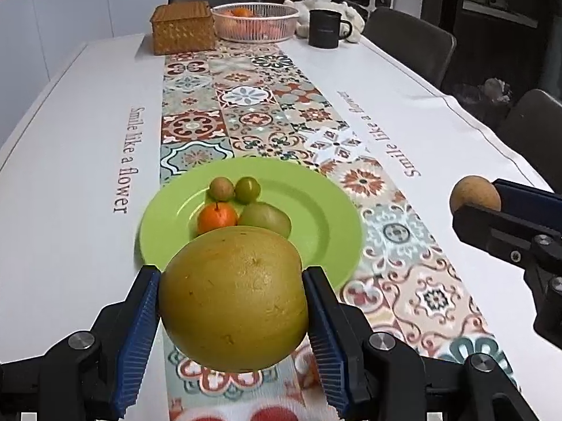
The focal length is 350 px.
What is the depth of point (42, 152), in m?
0.515
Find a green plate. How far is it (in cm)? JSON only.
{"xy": [316, 219], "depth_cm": 36.8}
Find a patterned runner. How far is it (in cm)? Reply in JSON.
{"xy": [253, 104], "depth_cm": 60.2}
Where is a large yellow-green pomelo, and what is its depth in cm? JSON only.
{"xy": [234, 300], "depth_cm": 9.2}
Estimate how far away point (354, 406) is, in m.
0.059
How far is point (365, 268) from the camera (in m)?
0.321
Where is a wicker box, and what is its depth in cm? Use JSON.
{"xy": [182, 28], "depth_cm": 82.5}
